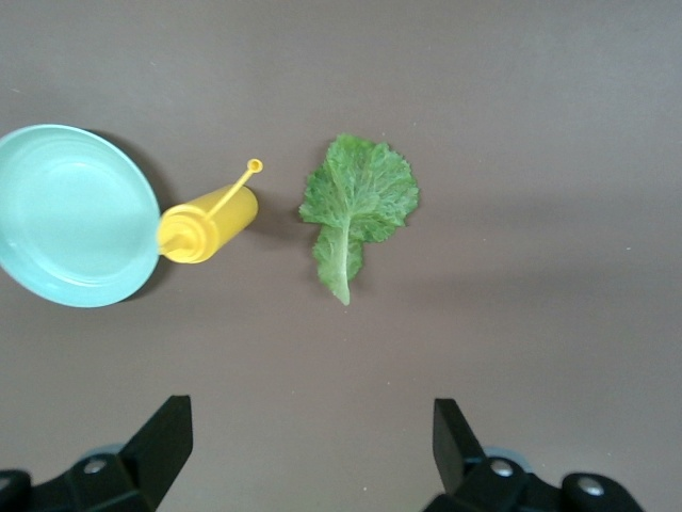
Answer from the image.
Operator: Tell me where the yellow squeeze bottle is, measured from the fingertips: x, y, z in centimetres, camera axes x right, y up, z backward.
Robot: [-10.0, 8.1, -14.3]
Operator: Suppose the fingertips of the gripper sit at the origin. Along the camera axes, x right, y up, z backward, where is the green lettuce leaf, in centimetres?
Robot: [3.2, 12.7, -26.4]
